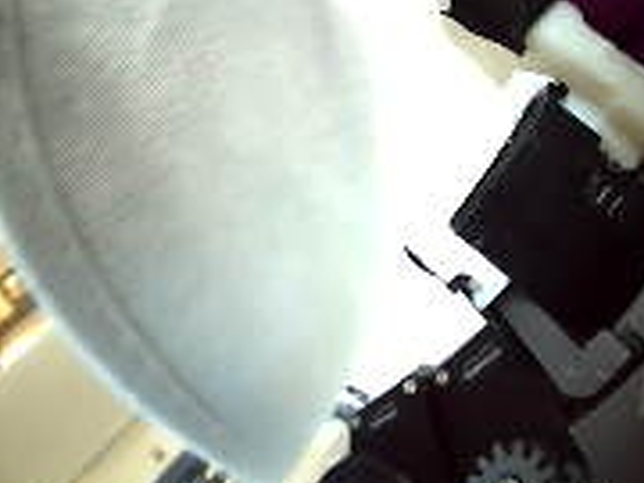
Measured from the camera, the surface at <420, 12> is 0.10 m away.
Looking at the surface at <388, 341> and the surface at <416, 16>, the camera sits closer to the surface at <416, 16>.
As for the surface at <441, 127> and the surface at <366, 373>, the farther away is the surface at <366, 373>.
